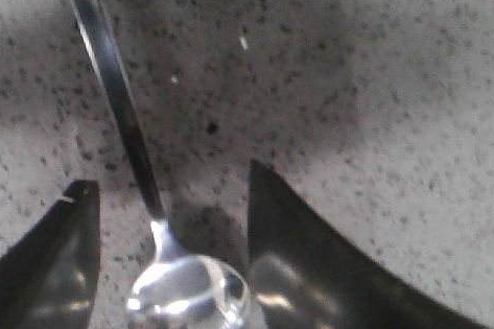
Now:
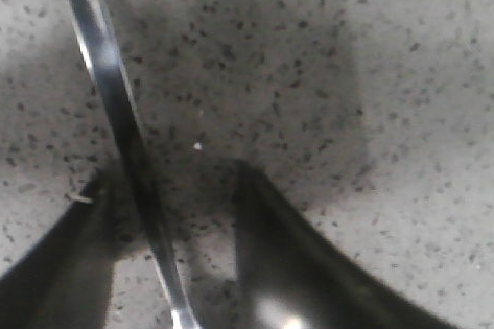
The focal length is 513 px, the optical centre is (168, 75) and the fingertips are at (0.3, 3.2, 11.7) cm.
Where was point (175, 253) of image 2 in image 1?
[157, 181]
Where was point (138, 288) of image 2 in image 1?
[123, 215]
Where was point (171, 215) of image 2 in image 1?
[152, 145]
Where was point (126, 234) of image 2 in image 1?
[111, 163]
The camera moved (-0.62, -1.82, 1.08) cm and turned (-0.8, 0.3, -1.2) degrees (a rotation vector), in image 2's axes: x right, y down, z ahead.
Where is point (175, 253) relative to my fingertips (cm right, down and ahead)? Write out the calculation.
In image 1: (157, 181)
Lens distortion: small
With the camera's turn undone = (157, 181) rotated by (0.8, -0.3, 1.2) degrees = (152, 173)
Parallax in y = 173 - 253 = -80 px
Pixels from centre = 173 - 75 = 98 px
Depth = (focal length * move down - pixels from centre * move ahead) / parallax = (513 * (-1.82) - 98 * 1.08) / (-80) = (-933.66 - 105.84) / (-80) = -1039.5 / (-80) = 13.0 cm
Right of the camera = (x - centre x) * depth / focal length = (175 - 168) * 13.0 / 513 = 0.2 cm
Down from the camera = (y - centre y) * depth / focal length = (253 - 75) * 13.0 / 513 = 4.5 cm
Offset = (right, down, depth) - fingertips = (0.2, 4.5, 13.0) - (0.3, 3.2, 11.7) = (-0.1, 1.3, 1.3) cm
Would the fingertips close on that exact spot? maybe
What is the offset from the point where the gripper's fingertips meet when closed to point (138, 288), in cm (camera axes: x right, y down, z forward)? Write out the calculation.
In image 1: (123, 215)
Lens distortion: small
With the camera's turn undone = (123, 215) rotated by (0.8, -0.3, 1.2) degrees = (118, 206)
Parallax in y = 206 - 288 = -82 px
Pixels from centre = 206 - 75 = 131 px
Depth = (focal length * move down - pixels from centre * move ahead) / parallax = (513 * (-1.82) - 131 * 1.08) / (-82) = (-933.66 - 141.48) / (-82) = -1075.14 / (-82) = 13.1 cm
Right of the camera = (x - centre x) * depth / focal length = (138 - 168) * 13.1 / 513 = -0.8 cm
Down from the camera = (y - centre y) * depth / focal length = (288 - 75) * 13.1 / 513 = 5.4 cm
Offset = (right, down, depth) - fingertips = (-0.8, 5.4, 13.1) - (0.3, 3.2, 11.7) = (-1.1, 2.2, 1.4) cm
Would the fingertips close on that exact spot? no
